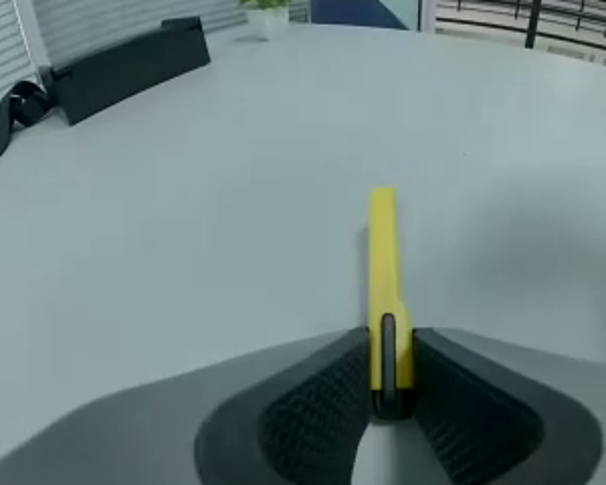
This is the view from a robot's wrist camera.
the surface at (200, 320) to the slim yellow utility knife located at (382, 267) dist:
8 centimeters
range to the surface at (334, 283):
14 centimeters
camera range to the slim yellow utility knife located at (382, 267):
13 centimeters
the surface at (441, 277) depth (from camera):
13 centimeters
depth at the surface at (267, 110):
28 centimeters
deeper object, the surface at (273, 178) vs the surface at (200, 320):
the surface at (273, 178)
